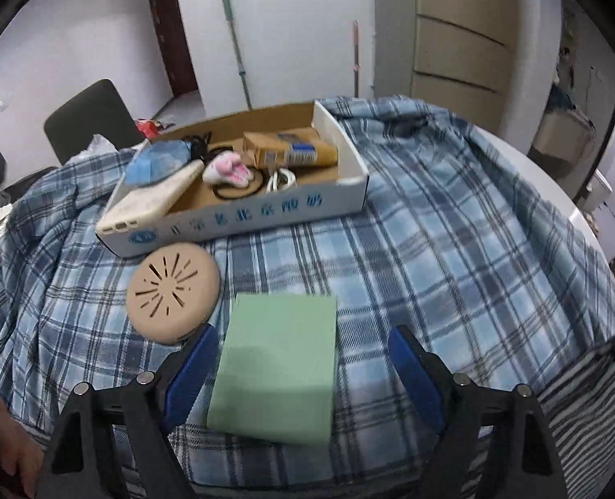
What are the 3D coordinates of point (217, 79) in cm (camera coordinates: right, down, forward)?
(-46.3, -90.7, 103.4)

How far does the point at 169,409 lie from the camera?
0.187 feet

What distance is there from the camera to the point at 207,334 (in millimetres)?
99

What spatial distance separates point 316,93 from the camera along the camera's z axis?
3.875ft

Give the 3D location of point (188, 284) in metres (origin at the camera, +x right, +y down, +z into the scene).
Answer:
(-0.083, 0.024, 0.161)

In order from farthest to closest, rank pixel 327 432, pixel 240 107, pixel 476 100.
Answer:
pixel 240 107 → pixel 476 100 → pixel 327 432

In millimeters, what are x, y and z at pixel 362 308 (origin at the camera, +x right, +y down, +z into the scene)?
(37, 39, 162)

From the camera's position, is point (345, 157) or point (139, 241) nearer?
point (139, 241)

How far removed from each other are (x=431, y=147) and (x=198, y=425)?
0.35 metres

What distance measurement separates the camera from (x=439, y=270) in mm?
162

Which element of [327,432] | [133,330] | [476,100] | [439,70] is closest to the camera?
[327,432]

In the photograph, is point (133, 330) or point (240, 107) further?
point (240, 107)

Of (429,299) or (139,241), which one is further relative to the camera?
(139,241)

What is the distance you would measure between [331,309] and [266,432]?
0.284 ft

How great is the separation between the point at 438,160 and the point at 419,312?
0.19m

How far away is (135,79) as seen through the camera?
6.412 ft

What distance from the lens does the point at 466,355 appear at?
0.420ft

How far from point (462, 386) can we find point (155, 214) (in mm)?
203

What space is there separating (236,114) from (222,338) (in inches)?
10.75

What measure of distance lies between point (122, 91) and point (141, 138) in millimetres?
1955

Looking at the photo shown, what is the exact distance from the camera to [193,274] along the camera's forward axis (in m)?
0.17

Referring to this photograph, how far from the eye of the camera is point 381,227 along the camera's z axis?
0.21 m

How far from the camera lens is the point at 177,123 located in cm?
232.0
